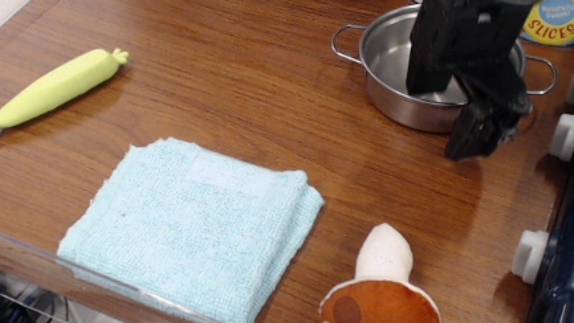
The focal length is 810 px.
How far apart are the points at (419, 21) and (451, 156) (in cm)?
8.3
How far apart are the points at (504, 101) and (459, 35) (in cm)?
4.1
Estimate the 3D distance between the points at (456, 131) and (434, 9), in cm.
7.5
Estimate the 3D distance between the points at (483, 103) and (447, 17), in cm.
5.5
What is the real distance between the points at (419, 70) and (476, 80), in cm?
7.0
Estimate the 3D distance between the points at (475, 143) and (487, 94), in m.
0.035
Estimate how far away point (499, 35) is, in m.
0.410
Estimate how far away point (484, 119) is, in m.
0.421
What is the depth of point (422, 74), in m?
0.486
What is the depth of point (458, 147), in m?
0.447
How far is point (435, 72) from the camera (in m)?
0.488
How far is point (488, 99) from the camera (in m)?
0.424
